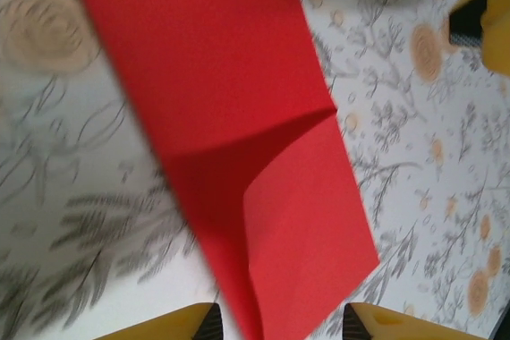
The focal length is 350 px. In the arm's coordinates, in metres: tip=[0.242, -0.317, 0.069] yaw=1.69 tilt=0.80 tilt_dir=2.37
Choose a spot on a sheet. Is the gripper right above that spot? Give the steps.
Sheet: at (254, 110)
Going straight down, the gripper lands at: (195, 282)
Offset right in the image: about 0.027 m
Offset up in the image: about 0.070 m
Image right, in the arm's axes = (cos(yaw), sin(yaw)) = (cos(1.69), sin(1.69)) = (-0.119, 0.993)
Image up, in the arm's axes = (-sin(yaw), cos(yaw)) = (-0.993, -0.119)
Move = offset right * image right + offset up * image up = 0.027 * (-0.119, 0.993) + 0.070 * (-0.993, -0.119) = (-0.073, 0.018) m
Target = tip + move = (0.242, -0.317) + (-0.073, 0.018) = (0.169, -0.299) m
Length of the move = sqrt((-0.073)^2 + 0.018^2) = 0.075 m
Lined up (within 0.02 m)? 0.075 >= 0.02, so no
